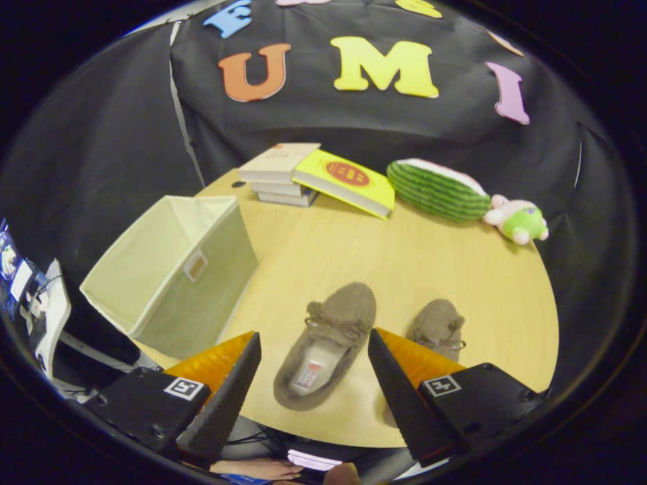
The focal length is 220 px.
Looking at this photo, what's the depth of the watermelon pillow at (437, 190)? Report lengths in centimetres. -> 48.7 cm
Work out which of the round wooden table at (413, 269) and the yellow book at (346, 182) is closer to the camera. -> The round wooden table
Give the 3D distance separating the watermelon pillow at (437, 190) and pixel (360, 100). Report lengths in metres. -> 0.473 m
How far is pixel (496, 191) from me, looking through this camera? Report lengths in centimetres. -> 69.3 cm
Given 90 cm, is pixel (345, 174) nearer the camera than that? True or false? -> True
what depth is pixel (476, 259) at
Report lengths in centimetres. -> 42.2 cm
